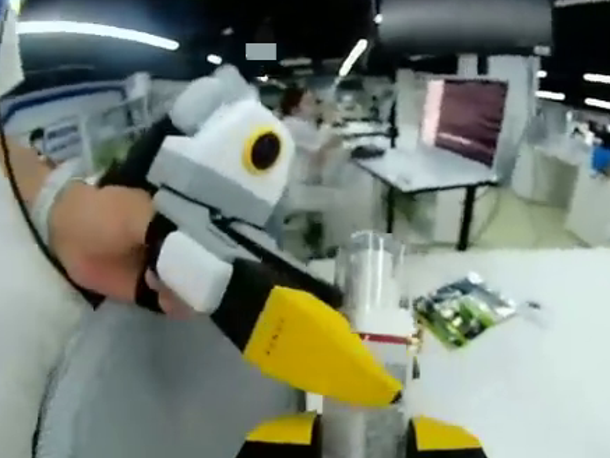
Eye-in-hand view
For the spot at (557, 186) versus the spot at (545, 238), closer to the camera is the spot at (545, 238).
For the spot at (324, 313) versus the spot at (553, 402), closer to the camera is the spot at (324, 313).
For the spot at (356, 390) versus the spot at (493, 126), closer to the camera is the spot at (356, 390).
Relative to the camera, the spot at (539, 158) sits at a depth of 2481 mm.
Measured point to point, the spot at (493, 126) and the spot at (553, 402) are 569 mm apart.
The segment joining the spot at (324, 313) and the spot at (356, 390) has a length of 25 mm.
